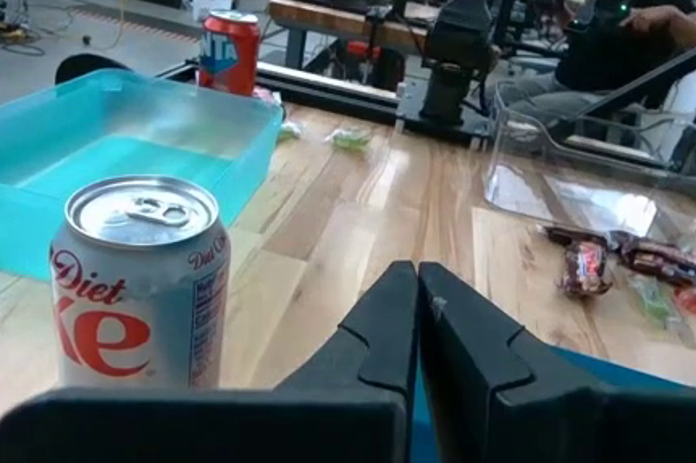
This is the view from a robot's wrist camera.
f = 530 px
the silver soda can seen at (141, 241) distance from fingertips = 4.5 inches
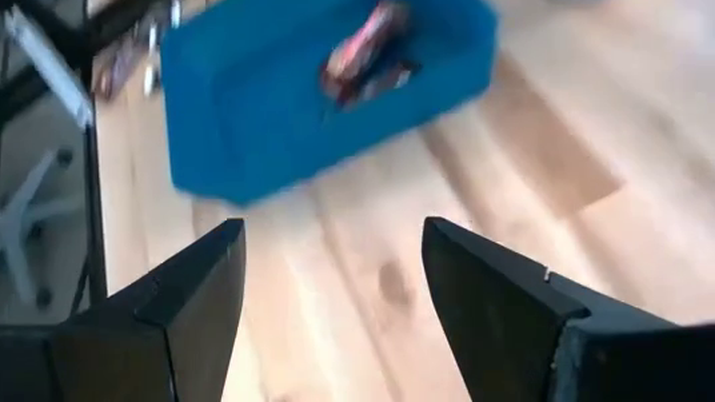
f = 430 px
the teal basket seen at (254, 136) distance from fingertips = 12.0 inches
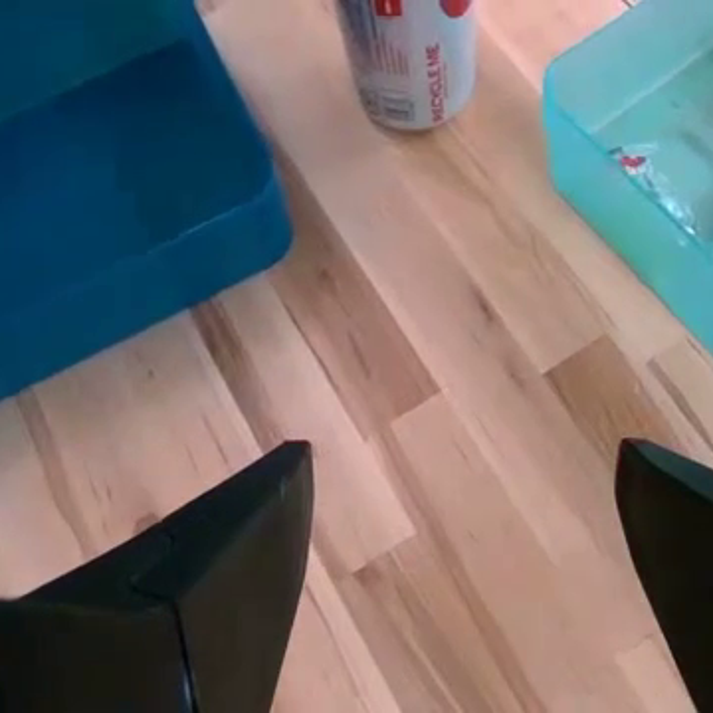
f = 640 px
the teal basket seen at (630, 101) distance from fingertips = 11.8 inches
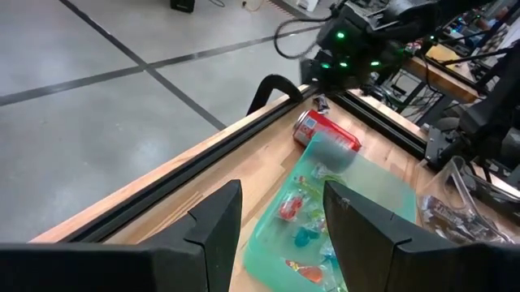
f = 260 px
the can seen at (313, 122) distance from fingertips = 15.0 inches
